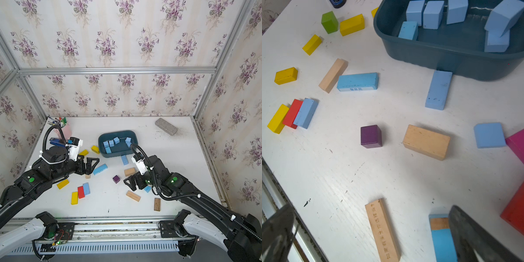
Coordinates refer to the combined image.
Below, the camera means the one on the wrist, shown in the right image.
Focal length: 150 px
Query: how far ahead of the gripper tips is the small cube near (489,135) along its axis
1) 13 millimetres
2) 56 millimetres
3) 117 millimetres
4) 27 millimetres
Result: 3) 117 millimetres
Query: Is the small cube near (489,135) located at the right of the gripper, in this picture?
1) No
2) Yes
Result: 2) Yes
